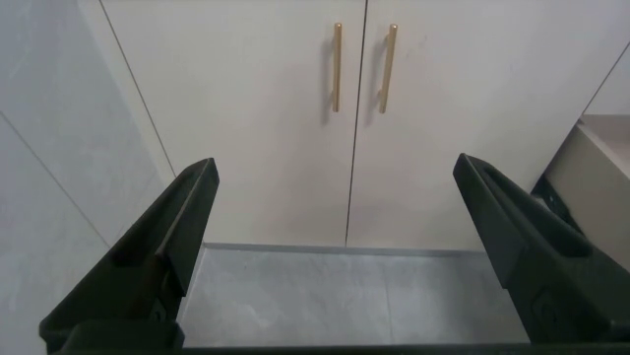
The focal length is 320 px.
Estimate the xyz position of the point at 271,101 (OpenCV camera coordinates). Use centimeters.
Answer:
(-7.7, -14.2, 56.7)

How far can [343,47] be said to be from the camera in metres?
0.492

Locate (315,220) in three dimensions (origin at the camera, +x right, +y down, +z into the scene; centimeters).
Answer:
(0.2, 9.6, 80.3)

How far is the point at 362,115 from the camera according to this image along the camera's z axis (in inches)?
22.84

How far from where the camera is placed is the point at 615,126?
56.9 cm

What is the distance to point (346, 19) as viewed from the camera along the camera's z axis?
1.516 ft

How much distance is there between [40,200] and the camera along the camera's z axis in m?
0.418

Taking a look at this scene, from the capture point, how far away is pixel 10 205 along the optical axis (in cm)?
37.8

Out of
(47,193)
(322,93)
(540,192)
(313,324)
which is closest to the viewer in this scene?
(47,193)

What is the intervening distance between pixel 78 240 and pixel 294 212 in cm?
43.5

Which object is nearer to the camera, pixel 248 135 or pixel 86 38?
pixel 86 38

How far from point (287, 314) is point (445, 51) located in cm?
72.1

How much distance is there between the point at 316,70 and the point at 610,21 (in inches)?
16.55

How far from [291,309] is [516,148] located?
660 mm

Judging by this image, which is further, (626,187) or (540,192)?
(540,192)

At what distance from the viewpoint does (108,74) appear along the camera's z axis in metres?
0.537

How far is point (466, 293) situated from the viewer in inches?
34.82

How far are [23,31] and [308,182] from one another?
0.507m

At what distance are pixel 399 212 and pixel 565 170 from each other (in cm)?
33.4

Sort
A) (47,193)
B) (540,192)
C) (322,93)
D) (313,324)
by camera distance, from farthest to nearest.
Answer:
(313,324) → (540,192) → (322,93) → (47,193)

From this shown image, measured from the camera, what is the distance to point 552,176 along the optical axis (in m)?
0.638

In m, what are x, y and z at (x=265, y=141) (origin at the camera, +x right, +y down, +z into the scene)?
(-0.097, -0.079, 0.632)

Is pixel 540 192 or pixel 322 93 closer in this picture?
pixel 322 93
